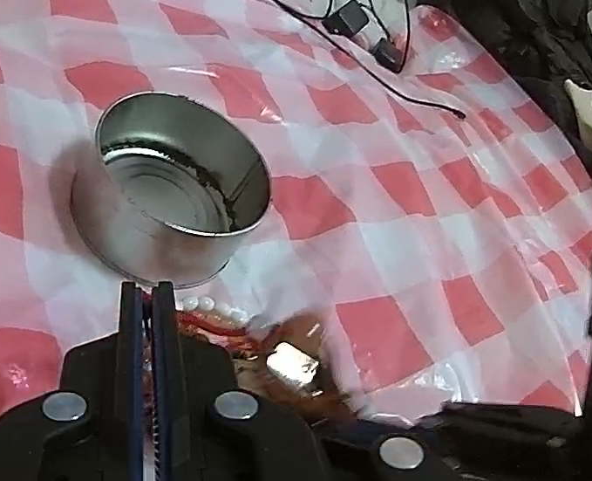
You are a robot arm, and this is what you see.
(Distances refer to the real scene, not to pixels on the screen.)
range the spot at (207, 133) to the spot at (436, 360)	20.3 cm
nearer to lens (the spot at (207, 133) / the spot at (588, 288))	the spot at (207, 133)
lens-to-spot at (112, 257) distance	25.5 cm
